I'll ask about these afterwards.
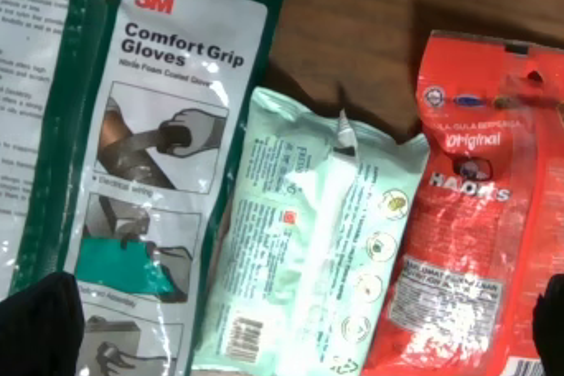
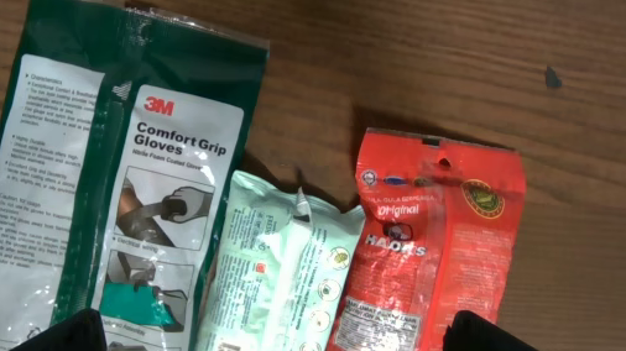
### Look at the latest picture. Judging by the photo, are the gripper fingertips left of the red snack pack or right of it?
left

